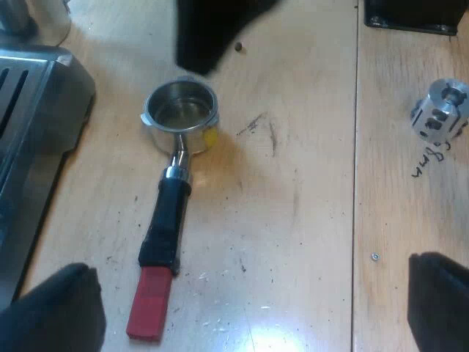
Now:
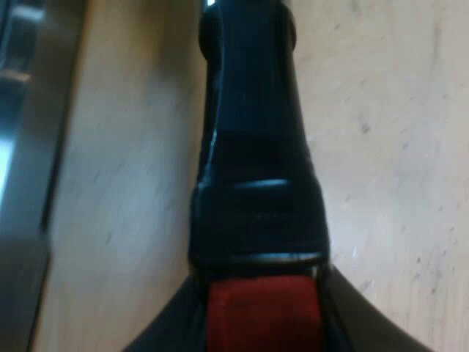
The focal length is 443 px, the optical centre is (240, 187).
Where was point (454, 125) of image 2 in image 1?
[304, 264]
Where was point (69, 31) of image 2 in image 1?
[24, 222]
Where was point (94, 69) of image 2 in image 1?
[45, 242]
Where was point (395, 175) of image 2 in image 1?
[261, 304]
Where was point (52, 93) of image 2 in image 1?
[7, 264]
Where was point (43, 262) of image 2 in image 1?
out of view
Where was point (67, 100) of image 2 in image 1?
[21, 267]
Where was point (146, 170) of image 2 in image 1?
hidden
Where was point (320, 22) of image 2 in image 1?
[207, 198]
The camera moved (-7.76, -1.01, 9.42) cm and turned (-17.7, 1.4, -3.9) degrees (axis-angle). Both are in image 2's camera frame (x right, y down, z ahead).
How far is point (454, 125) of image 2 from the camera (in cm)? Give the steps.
Same point in image 1: (304, 264)
Lens distortion: small
Without the rotation = (304, 264) rotated by (17.7, -1.4, 3.9) degrees = (292, 130)
Shift in x = 292 - 454 = -162 px
Pixels from centre = 292 - 240 = 52 px
Depth = (focal length × move right - pixels from centre × move ahead) / shift = (443 × (-7.76) - 52 × 9.42) / (-162) = (-3437.68 - 489.84) / (-162) = -3927.52 / (-162) = 24.2 cm
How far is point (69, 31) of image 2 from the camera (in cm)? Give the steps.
Same point in image 1: (24, 222)
Lens distortion: small
Without the rotation = (24, 222) rotated by (17.7, -1.4, 3.9) degrees = (7, 67)
Shift in x = 7 - 69 = -62 px
Pixels from centre = 7 - 240 = -233 px
Depth = (focal length × move right - pixels from centre × move ahead) / shift = (443 × (-7.76) - (-233) × 9.42) / (-62) = (-3437.68 - (-2194.86)) / (-62) = -1242.82 / (-62) = 20.0 cm
